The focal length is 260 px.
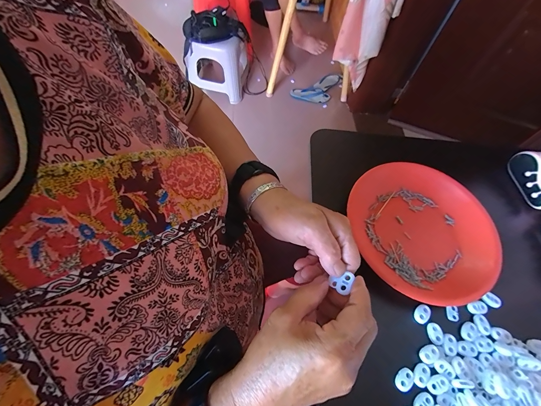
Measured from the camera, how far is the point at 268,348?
205 mm

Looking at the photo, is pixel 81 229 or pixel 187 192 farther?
pixel 187 192

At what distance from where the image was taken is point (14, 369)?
0.126m

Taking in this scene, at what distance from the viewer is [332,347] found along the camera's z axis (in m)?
0.189

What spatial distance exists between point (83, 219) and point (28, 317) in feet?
0.186

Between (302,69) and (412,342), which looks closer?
(412,342)

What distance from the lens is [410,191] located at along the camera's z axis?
0.391 metres

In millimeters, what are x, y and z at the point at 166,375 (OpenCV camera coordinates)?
(-74, 123, 186)

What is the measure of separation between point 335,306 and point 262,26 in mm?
2048

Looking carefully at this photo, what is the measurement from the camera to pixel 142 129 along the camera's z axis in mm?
202

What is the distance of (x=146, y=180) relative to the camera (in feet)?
0.650

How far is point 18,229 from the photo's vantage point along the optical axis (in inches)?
5.26

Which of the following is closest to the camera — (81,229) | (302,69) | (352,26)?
(81,229)

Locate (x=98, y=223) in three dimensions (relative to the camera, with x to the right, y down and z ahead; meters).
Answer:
(-0.111, 0.013, 0.168)

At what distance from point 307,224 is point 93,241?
0.163m

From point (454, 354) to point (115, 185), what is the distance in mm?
375

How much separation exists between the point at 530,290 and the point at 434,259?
0.178 metres

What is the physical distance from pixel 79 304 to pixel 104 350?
0.106ft

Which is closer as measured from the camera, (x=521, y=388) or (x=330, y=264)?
(x=330, y=264)

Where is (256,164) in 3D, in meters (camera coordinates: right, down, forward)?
(-0.016, -0.044, 0.299)

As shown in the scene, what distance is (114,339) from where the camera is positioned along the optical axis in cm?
16.2

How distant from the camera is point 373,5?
105.3cm

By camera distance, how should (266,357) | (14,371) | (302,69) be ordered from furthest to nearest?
1. (302,69)
2. (266,357)
3. (14,371)
